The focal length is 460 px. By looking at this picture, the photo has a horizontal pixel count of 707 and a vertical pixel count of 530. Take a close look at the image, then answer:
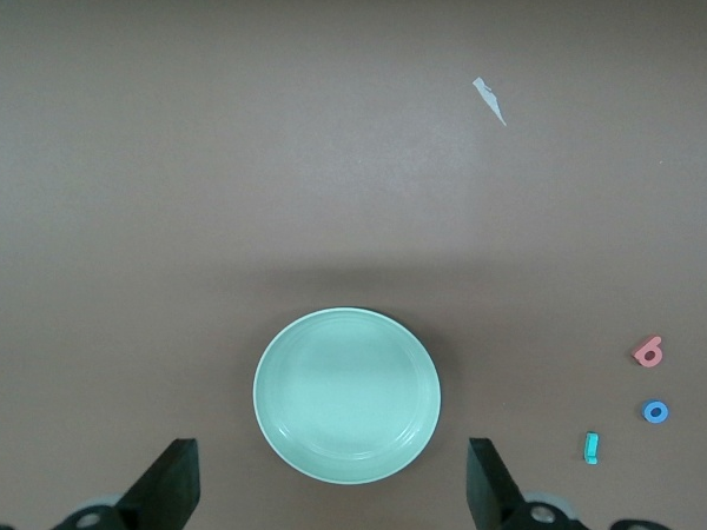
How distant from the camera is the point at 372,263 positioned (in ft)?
1.583

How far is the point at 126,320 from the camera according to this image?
0.510 m

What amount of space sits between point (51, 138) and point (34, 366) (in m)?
0.258

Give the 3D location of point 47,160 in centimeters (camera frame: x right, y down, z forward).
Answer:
(-32.5, -11.1, 49.0)

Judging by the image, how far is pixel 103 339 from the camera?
0.515 meters

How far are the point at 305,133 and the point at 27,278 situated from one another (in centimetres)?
34.9

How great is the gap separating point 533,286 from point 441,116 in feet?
0.656

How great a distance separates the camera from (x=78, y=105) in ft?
1.576

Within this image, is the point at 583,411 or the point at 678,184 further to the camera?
the point at 583,411

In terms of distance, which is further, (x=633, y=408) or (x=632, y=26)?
(x=633, y=408)

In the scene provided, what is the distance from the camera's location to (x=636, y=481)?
49.5 cm

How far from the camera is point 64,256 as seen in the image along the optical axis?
504 mm

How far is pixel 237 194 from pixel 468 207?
240mm

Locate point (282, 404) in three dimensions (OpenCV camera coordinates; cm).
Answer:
(-7.8, 15.4, 50.0)

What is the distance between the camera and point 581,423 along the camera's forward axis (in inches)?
19.32

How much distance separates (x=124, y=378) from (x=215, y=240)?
0.195 metres

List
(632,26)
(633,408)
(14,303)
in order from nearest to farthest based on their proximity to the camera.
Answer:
(632,26) → (633,408) → (14,303)

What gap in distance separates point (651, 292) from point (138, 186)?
0.550 metres

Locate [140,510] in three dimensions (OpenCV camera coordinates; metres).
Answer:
(-0.053, 0.062, 0.113)

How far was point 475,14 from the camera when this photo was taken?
1.451 ft

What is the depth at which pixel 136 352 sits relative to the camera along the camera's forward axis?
0.514m

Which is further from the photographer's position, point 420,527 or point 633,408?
point 420,527

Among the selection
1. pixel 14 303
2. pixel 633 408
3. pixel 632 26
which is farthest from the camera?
pixel 14 303
